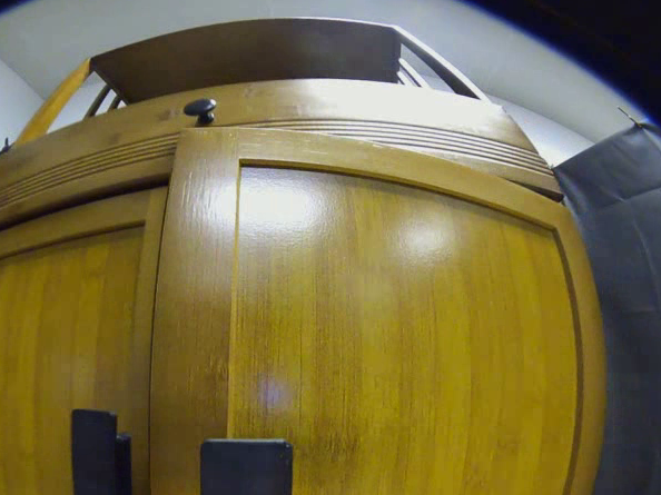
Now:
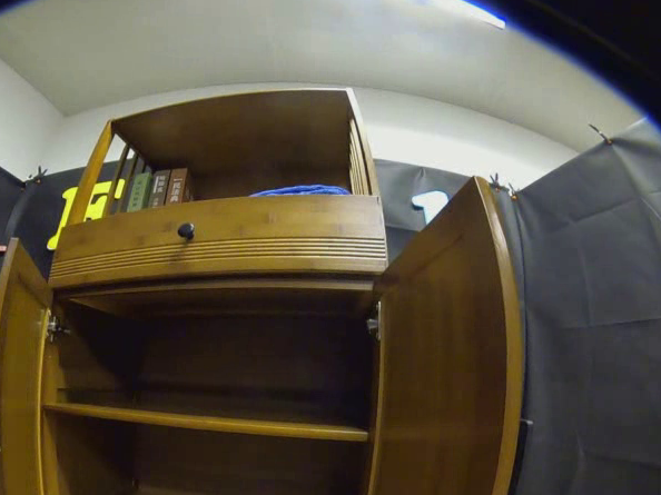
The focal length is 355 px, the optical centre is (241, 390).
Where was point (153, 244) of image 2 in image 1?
[135, 139]
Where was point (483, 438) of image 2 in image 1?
moved
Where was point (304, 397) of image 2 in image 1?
hidden
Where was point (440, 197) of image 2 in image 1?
hidden
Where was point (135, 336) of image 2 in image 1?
hidden
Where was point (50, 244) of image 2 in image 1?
hidden
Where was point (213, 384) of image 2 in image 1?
hidden
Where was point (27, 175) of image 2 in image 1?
out of view
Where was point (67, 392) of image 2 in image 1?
out of view
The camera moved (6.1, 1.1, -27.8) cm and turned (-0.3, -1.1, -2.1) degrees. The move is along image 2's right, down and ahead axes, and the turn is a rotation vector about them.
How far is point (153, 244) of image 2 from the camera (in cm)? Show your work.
Match in image 1: (135, 139)
Lens distortion: too large to triangulate
Depth by eye ~ 50.1 cm
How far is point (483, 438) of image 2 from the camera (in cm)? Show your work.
Match in image 1: it moved, so can't triangulate
Depth by eye ~ 17.1 cm
